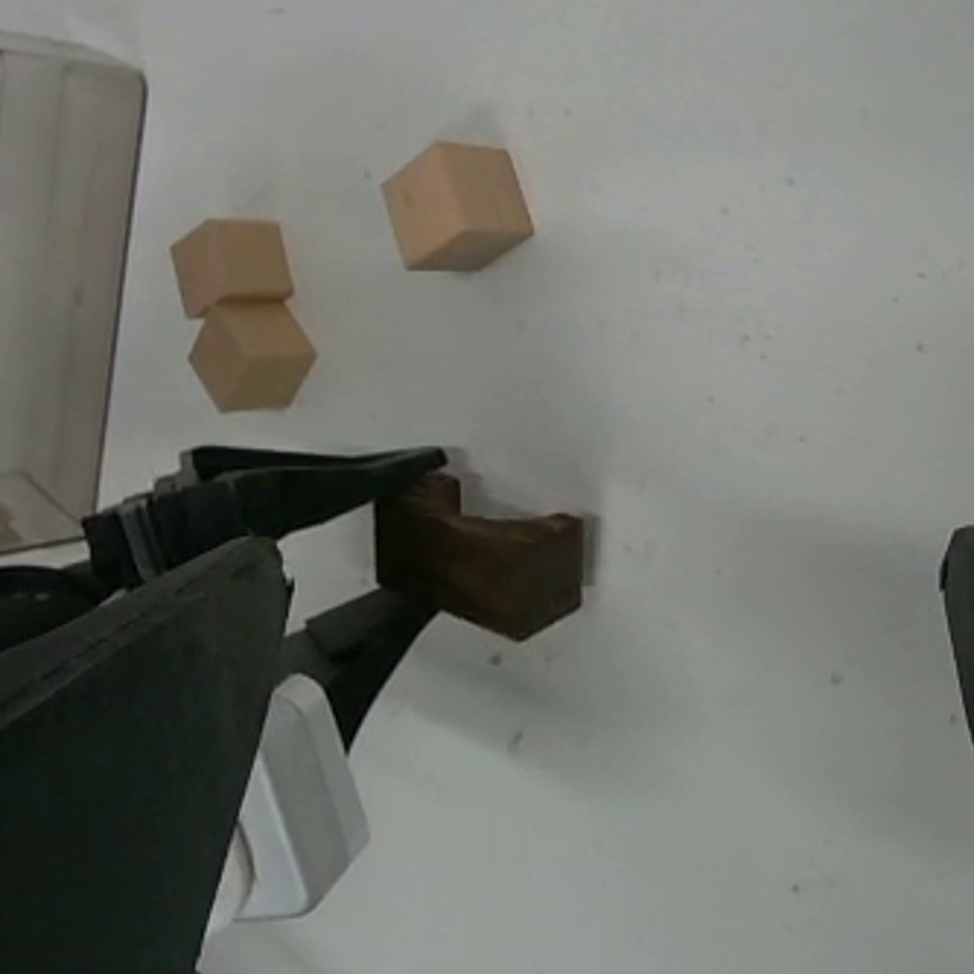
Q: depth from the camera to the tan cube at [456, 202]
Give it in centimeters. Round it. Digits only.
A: 34
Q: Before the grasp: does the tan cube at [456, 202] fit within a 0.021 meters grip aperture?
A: No.
